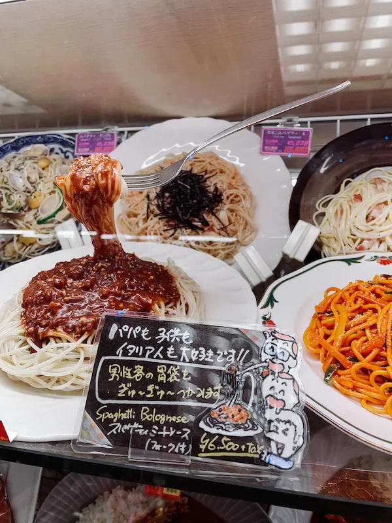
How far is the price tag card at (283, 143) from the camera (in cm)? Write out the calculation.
Edge pixels: (260, 139), (311, 142)
True size ~ 6.4 cm
Size in pixels = sqrt((311 - 260)**2 + (142 - 139)**2) = 51 px
Focal length ~ 430 px
Depth = focal length * true size / size in pixels = 430 * 6.4 / 51 = 54.0 cm
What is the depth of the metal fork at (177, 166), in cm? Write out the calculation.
Edge pixels: (127, 188), (350, 85)
True size ~ 27.5 cm
Size in pixels = sqrt((350 - 127)**2 + (188 - 85)**2) = 246 px
Depth = focal length * true size / size in pixels = 430 * 27.5 / 246 = 48.1 cm
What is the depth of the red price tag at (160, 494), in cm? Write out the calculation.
Edge pixels: (144, 490), (180, 496)
True size ~ 3.7 cm
Size in pixels = sqrt((180 - 144)**2 + (496 - 490)**2) = 36 px
Depth = focal length * true size / size in pixels = 430 * 3.7 / 36 = 44.2 cm
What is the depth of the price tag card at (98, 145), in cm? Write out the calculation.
Edge pixels: (75, 144), (116, 142)
True size ~ 5.9 cm
Size in pixels = sqrt((116 - 75)**2 + (144 - 142)**2) = 41 px
Depth = focal length * true size / size in pixels = 430 * 5.9 / 41 = 61.9 cm
